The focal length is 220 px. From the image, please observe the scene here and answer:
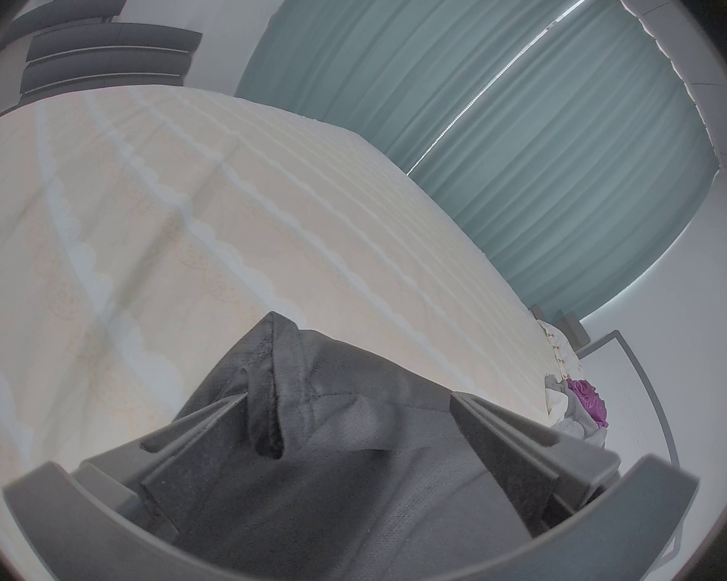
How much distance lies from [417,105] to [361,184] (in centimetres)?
115.2

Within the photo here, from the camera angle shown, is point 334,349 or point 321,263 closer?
point 334,349

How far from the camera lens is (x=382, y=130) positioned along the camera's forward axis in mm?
1175

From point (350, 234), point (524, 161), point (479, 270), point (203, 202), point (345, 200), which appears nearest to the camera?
point (203, 202)

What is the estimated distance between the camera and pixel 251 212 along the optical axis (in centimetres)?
16.5

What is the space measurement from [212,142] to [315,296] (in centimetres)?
23.2

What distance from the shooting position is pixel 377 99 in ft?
3.539

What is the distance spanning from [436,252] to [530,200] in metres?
1.208

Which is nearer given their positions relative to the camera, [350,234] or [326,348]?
[326,348]

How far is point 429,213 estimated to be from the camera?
2.245 ft

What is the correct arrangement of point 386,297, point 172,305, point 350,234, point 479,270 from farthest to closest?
point 479,270, point 350,234, point 386,297, point 172,305

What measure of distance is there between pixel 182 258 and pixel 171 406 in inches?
3.33

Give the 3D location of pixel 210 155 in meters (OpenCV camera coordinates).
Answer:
(-0.160, -0.146, 0.175)

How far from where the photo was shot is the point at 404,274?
0.270 metres

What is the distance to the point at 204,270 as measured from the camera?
0.365ft

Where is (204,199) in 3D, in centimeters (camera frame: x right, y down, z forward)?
(-12.6, -7.3, 13.9)

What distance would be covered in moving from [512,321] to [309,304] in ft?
2.158

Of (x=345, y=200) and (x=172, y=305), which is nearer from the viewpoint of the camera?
(x=172, y=305)

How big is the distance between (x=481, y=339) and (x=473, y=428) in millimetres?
290

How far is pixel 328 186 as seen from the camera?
29.2 centimetres

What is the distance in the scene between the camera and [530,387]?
0.368 m

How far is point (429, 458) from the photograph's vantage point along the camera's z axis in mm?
119

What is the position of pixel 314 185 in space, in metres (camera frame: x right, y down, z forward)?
(-0.064, -0.140, 0.268)
